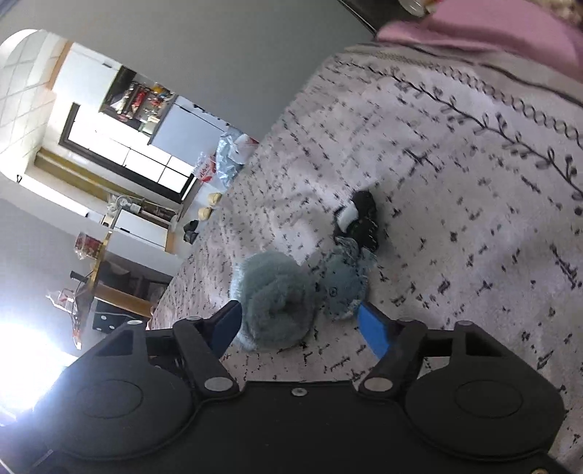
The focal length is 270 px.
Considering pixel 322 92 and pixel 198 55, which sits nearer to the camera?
pixel 322 92

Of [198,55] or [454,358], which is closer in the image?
[454,358]

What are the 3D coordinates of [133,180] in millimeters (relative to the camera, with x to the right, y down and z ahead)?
(-1958, -725, 2745)

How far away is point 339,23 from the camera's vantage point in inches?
41.65

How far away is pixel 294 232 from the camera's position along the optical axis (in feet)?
1.021

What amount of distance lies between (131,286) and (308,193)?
5.197 feet

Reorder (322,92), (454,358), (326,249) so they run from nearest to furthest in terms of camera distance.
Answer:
(454,358)
(326,249)
(322,92)

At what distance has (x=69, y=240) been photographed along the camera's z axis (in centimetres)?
131.6

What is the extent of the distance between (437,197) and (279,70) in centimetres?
130.0

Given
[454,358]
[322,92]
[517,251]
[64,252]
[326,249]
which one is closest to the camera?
[454,358]

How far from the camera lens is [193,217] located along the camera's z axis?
2477 mm

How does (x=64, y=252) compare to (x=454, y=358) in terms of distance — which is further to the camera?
(x=64, y=252)

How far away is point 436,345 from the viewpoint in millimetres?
78

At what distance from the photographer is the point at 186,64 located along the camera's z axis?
1018 mm

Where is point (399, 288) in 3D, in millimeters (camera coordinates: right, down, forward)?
(70, 33, 180)

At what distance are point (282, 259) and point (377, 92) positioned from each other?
0.681 feet

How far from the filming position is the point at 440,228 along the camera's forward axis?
168 millimetres

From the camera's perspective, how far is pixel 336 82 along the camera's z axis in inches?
13.86

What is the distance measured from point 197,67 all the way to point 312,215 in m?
1.207

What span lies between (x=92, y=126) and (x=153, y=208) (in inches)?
51.07

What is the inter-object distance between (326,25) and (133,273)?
6.009 ft

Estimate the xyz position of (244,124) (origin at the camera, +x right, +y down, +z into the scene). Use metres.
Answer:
(-0.285, -0.608, 1.304)

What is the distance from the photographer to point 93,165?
2460mm
